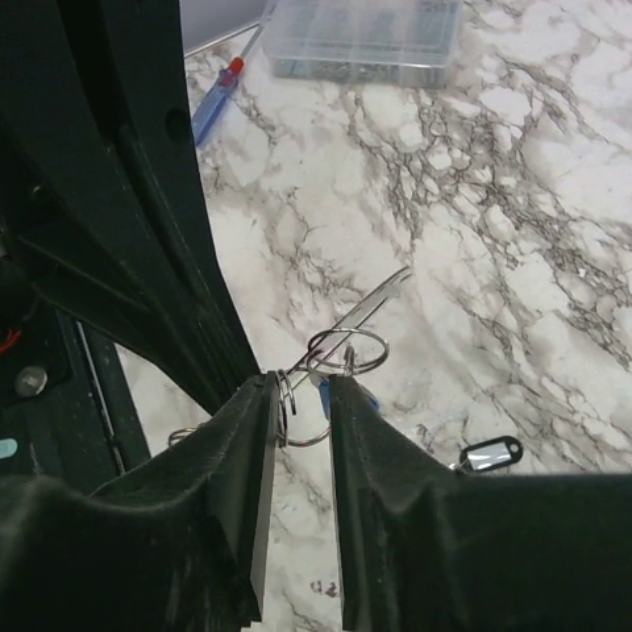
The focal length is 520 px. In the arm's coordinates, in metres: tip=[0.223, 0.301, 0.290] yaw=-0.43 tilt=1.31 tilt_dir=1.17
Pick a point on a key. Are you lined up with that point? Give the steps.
Key: pixel (378, 295)
Going straight down, the gripper lands at: (358, 496)
Error right in the image ≈ 0.025 m
Error up in the image ≈ 0.170 m
Image right, in the arm's axes = (cos(yaw), sin(yaw)) = (cos(-0.43), sin(-0.43)) = (0.909, -0.417)
Image up, in the arm's axes = (-sin(yaw), cos(yaw)) = (0.417, 0.909)
Move = error right × image right + error up × image up = 0.025 × (0.909, -0.417) + 0.170 × (0.417, 0.909) = (0.094, 0.144) m
New position = tip + move = (0.223, 0.301) + (0.094, 0.144) = (0.317, 0.445) m
Distance to move = √(0.094² + 0.144²) = 0.172 m
Lined up (within 0.02 m)? 0.172 ≥ 0.02, so no
